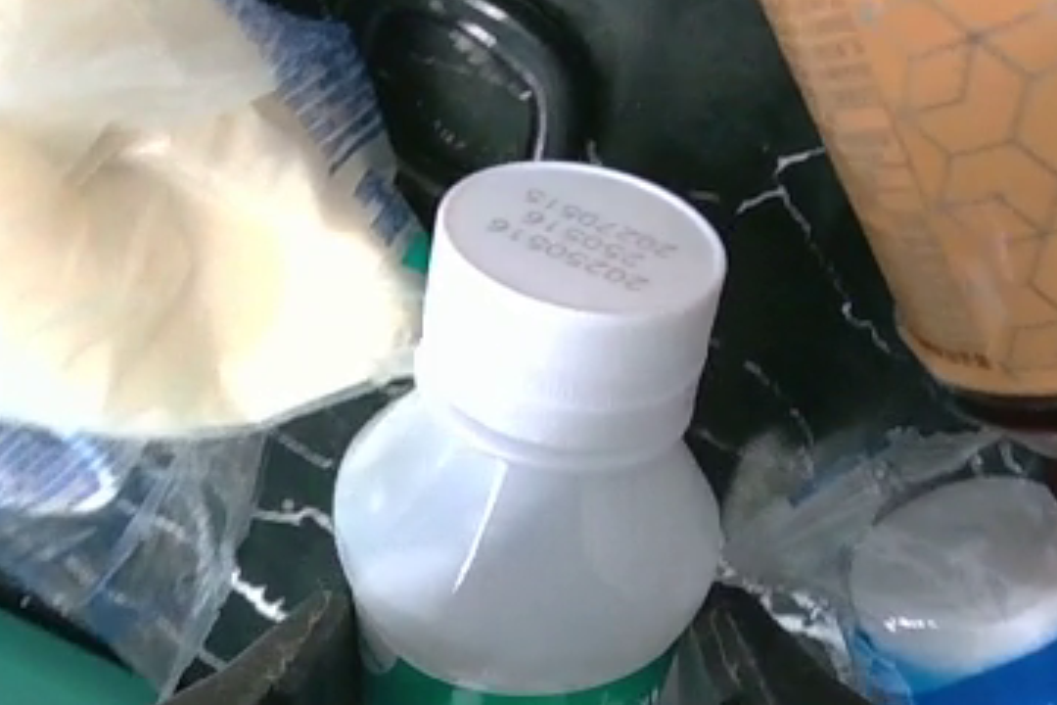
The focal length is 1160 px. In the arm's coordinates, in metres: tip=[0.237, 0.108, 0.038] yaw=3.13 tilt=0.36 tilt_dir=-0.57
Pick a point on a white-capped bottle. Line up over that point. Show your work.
White-capped bottle: pixel (518, 615)
Going straight down, the gripper lands at: (529, 608)
Offset right in the picture ≈ 0.006 m
Offset up in the picture ≈ 0.021 m
Picture right, in the arm's axes = (cos(yaw), sin(yaw)) = (cos(3.13), sin(3.13)) = (-1.000, 0.012)
Picture up, in the arm's axes = (-sin(yaw), cos(yaw)) = (-0.012, -1.000)
Move = offset right · picture right + offset up · picture up = 0.006 · (-1.000, 0.012) + 0.021 · (-0.012, -1.000) = (-0.006, -0.021) m
Target = tip + move = (0.237, 0.108) + (-0.006, -0.021) = (0.231, 0.087) m
Length of the move = √((-0.006)² + (-0.021)²) = 0.022 m
Lined up already (within 0.02 m)? 0.022 ≥ 0.02, so no
